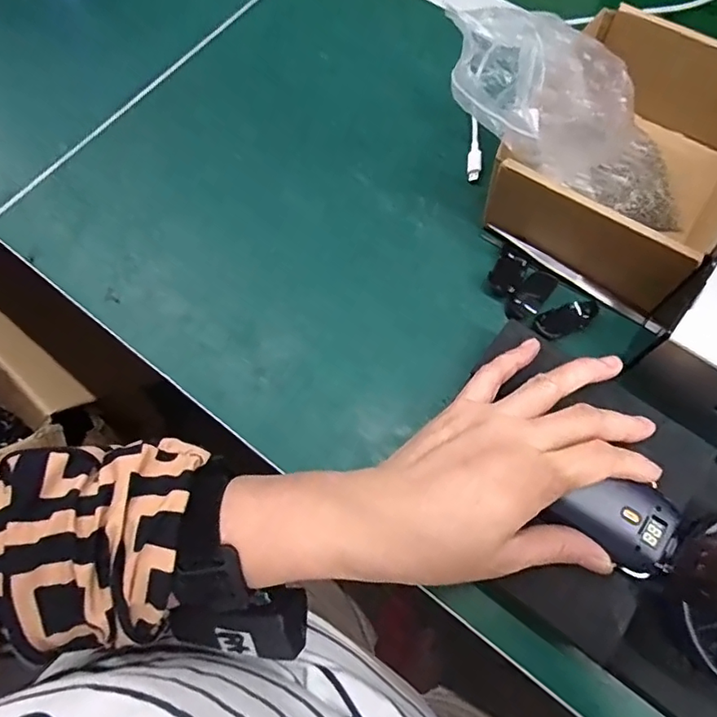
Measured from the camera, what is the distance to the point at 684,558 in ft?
0.89

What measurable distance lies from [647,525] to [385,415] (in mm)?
157

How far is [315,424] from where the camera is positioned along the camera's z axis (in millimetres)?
349

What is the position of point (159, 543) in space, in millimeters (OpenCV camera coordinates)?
(-93, 86, 252)

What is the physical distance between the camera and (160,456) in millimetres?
285

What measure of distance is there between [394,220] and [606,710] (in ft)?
1.10

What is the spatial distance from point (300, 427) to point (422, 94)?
29.5 cm

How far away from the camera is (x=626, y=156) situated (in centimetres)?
38.4

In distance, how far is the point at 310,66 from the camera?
0.46 metres

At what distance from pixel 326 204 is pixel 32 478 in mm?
262

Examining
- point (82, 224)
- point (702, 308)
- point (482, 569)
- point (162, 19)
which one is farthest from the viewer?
point (162, 19)

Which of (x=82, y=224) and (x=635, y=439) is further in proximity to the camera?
(x=82, y=224)

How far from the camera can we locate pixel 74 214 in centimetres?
40.9

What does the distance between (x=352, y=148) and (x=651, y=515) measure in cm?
33.1

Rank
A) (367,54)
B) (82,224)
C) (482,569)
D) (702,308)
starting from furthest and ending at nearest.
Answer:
1. (367,54)
2. (82,224)
3. (702,308)
4. (482,569)

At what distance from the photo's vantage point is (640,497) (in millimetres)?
278

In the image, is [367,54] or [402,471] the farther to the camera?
[367,54]

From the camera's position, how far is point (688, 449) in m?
0.29

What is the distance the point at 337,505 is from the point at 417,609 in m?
0.68

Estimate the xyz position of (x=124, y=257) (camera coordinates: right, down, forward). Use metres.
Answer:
(-0.172, -0.074, 0.396)

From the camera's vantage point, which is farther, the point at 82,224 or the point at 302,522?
the point at 82,224

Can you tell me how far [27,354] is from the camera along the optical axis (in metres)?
1.06

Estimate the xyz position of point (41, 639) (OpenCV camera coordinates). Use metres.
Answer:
(-0.152, 0.134, 0.258)
